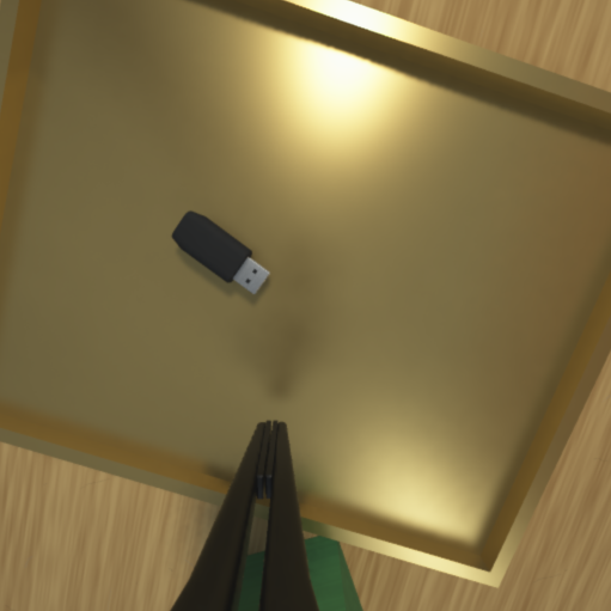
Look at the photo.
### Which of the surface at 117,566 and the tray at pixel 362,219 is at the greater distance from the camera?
The surface at 117,566 is more distant.

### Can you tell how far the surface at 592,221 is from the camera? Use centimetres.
Roughly 12.6 centimetres from the viewpoint.

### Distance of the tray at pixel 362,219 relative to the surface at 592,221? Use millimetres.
It's about 104 millimetres.

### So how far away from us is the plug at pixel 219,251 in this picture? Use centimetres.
It's about 11.5 centimetres away.

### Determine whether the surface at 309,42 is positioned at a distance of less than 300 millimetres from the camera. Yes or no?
yes

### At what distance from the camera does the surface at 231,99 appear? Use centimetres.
Somewhere near 11.6 centimetres.

